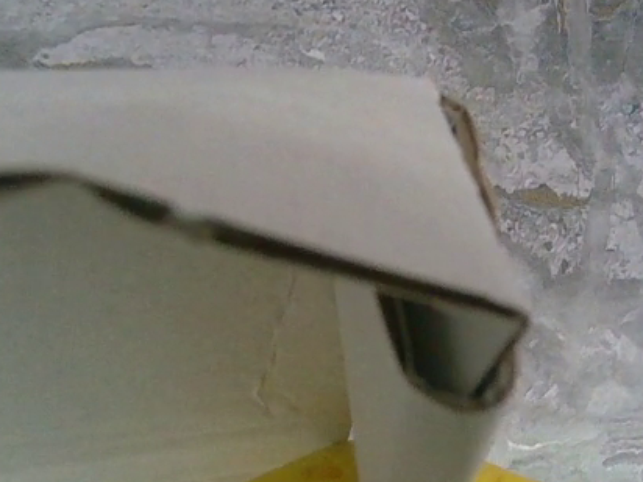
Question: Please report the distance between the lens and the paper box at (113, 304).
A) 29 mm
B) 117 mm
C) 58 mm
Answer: B) 117 mm

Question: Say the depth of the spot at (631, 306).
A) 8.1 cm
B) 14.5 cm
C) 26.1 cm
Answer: B) 14.5 cm

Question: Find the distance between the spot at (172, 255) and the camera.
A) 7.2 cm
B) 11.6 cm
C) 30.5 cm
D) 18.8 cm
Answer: B) 11.6 cm

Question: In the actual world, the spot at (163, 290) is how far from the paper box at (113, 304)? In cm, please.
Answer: 0.9 cm

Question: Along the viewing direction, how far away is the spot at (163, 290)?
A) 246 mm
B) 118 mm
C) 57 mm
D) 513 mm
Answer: B) 118 mm

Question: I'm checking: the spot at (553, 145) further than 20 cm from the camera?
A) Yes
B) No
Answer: B) No

